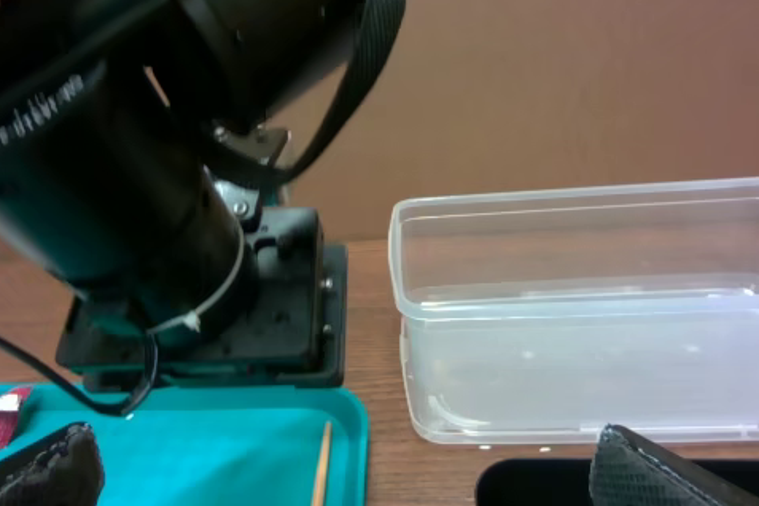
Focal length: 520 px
Query: Tell me whether the jaws would still fall short of the large teal tray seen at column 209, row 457 once pushed 0.3 m along their axis. Format: JSON
Result: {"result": false}
Query: Find the gripper displacement, left-right and up-down in the camera view, that aligns it with the large teal tray. [meters] A rough figure will do. Format: JSON Positive means right and down.
Result: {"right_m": -0.09, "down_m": 0.19}
